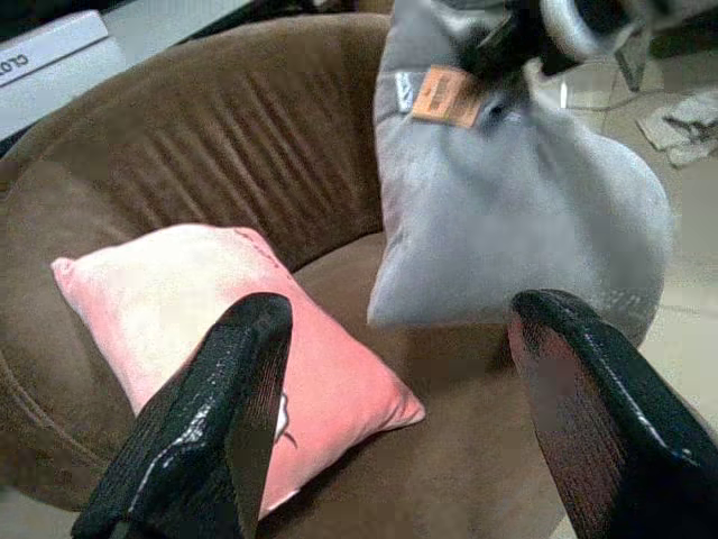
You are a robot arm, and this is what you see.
measured depth of the spot at pixel <600, 222>:
0.394 m
distance from camera to the spot at pixel <458, 305>:
0.373 m
3D dist the spot at pixel <420, 42> to the spot at pixel <619, 376>:
0.364 m
the spot at pixel <475, 188> depth from viewpoint:
0.356 m
the spot at pixel <583, 373> depth (from camera):
0.072 m
the spot at pixel <420, 42> range from camera:
0.371 m
